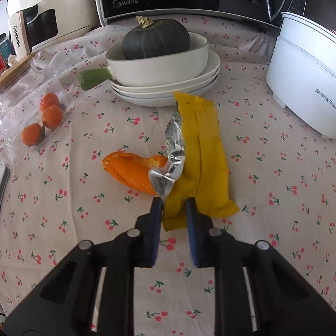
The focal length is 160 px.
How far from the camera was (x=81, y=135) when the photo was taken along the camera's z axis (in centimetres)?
18.8

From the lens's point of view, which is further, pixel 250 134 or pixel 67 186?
pixel 250 134

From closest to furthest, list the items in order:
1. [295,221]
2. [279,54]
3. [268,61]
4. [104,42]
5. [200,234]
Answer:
[200,234], [295,221], [279,54], [104,42], [268,61]

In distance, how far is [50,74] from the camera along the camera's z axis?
0.663 ft

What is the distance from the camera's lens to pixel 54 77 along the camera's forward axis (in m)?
0.208

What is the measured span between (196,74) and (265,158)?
0.131 m

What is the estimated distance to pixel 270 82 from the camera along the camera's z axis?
221 mm

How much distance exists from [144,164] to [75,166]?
9.0cm

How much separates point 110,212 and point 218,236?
0.106 meters

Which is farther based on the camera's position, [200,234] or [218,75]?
[218,75]

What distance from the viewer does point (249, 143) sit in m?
0.171

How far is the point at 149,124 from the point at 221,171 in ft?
0.363

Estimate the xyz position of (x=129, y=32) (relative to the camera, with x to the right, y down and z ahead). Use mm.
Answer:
(-57, -191, 159)

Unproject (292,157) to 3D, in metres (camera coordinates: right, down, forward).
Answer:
(0.164, -0.012, 0.161)

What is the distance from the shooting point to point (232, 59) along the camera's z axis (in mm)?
285

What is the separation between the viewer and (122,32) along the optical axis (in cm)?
20.3

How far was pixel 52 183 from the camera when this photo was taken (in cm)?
15.5
